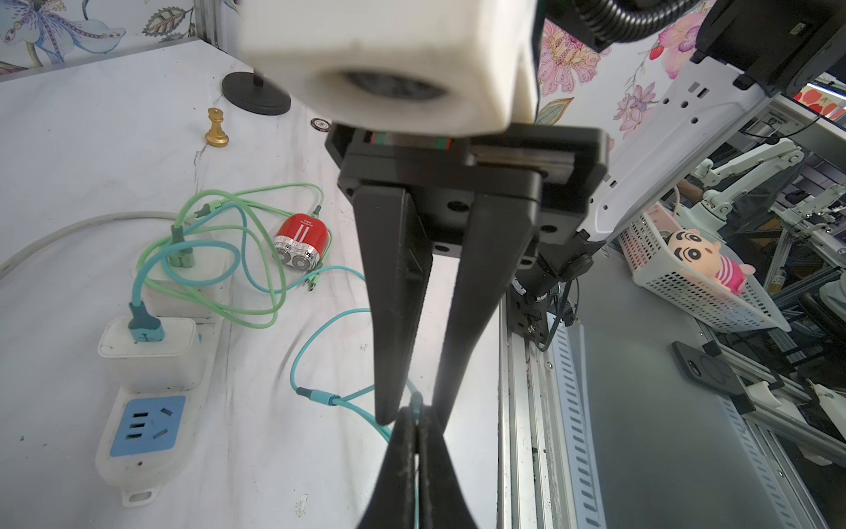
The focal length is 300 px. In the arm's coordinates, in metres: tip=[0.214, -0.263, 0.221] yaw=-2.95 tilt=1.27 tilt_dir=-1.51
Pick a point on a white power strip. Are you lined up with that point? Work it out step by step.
White power strip: at (146, 439)
Where the gripper would land if it went straight down: (320, 511)
Offset right in the image ≈ -0.127 m
Offset up in the image ≈ 0.029 m
Image right, in the arm's axes = (cos(yaw), sin(yaw)) = (cos(-2.95), sin(-2.95)) = (-0.982, -0.190)
Image up, in the arm's axes = (-sin(yaw), cos(yaw)) = (0.190, -0.982)
Move = offset right × image right + offset up × image up = -0.127 × (-0.982, -0.190) + 0.029 × (0.190, -0.982) = (0.130, -0.004) m
New position = tip + move = (0.214, -0.263) + (0.130, -0.004) = (0.344, -0.267) m
Length of the move = √(0.130² + (-0.004)²) = 0.130 m
Lined up (within 0.02 m)? 0.130 ≥ 0.02, so no
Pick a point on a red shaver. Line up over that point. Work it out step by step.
Red shaver: at (300, 244)
Where the gripper would land if it went straight down: (320, 511)
Offset right in the image ≈ -0.078 m
Offset up in the image ≈ 0.222 m
Image right, in the arm's axes = (cos(yaw), sin(yaw)) = (cos(-2.95), sin(-2.95)) = (-0.982, -0.190)
Image up, in the arm's axes = (-sin(yaw), cos(yaw)) = (0.190, -0.982)
Move = offset right × image right + offset up × image up = -0.078 × (-0.982, -0.190) + 0.222 × (0.190, -0.982) = (0.119, -0.203) m
New position = tip + move = (0.214, -0.263) + (0.119, -0.203) = (0.333, -0.466) m
Length of the move = √(0.119² + (-0.203)²) = 0.235 m
Lined up already (within 0.02 m)? 0.235 ≥ 0.02, so no
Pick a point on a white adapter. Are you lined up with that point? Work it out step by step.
White adapter: at (151, 347)
Where the gripper would land if it went straight down: (320, 511)
Offset right in the image ≈ -0.130 m
Offset up in the image ≈ 0.063 m
Image right, in the arm's axes = (cos(yaw), sin(yaw)) = (cos(-2.95), sin(-2.95)) = (-0.982, -0.190)
Image up, in the arm's axes = (-sin(yaw), cos(yaw)) = (0.190, -0.982)
Move = offset right × image right + offset up × image up = -0.130 × (-0.982, -0.190) + 0.063 × (0.190, -0.982) = (0.140, -0.037) m
New position = tip + move = (0.214, -0.263) + (0.140, -0.037) = (0.354, -0.300) m
Length of the move = √(0.140² + (-0.037)²) = 0.145 m
Lined up (within 0.02 m)? 0.145 ≥ 0.02, so no
